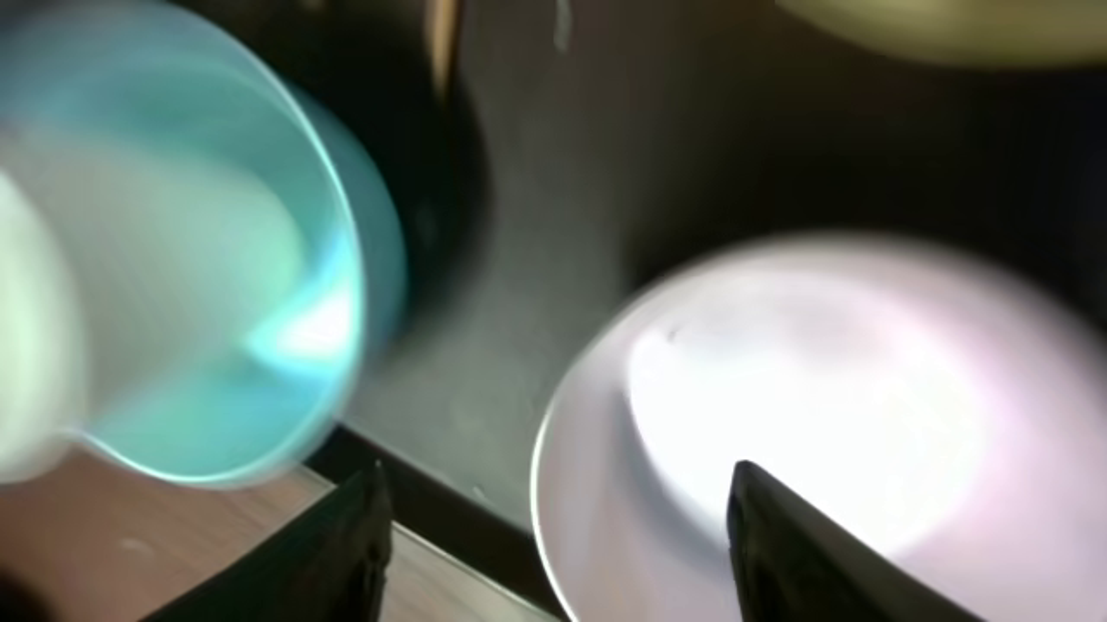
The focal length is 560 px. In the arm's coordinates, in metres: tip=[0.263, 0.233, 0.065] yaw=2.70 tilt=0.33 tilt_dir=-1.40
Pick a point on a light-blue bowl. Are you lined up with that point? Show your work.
Light-blue bowl: at (128, 71)
Spot straight below the gripper: (584, 420)
Gap right in the picture ≈ -0.117 m
Gap up in the picture ≈ 0.085 m
Picture right, in the arm's axes = (cos(yaw), sin(yaw)) = (cos(2.70), sin(2.70)) = (-0.904, 0.427)
Picture up, in the arm's axes = (-sin(yaw), cos(yaw)) = (-0.427, -0.904)
Move = gap right × picture right + gap up × picture up = -0.117 × (-0.904, 0.427) + 0.085 × (-0.427, -0.904) = (0.069, -0.127) m
New position = tip + move = (0.263, 0.233) + (0.069, -0.127) = (0.332, 0.106) m
Length of the move = √(0.069² + (-0.127)²) = 0.145 m
Lined up (within 0.02 m)? 0.145 ≥ 0.02, so no
